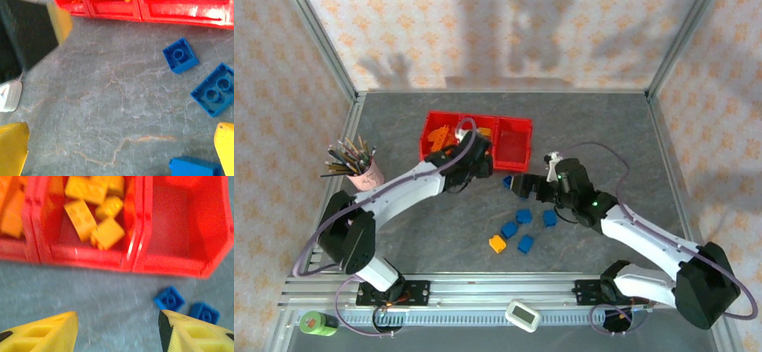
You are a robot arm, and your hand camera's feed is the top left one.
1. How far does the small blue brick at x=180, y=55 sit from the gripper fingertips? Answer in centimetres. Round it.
About 16 cm.
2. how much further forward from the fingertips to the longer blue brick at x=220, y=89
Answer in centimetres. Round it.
About 9 cm.
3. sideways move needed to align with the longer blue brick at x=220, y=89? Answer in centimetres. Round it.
10 cm to the right.
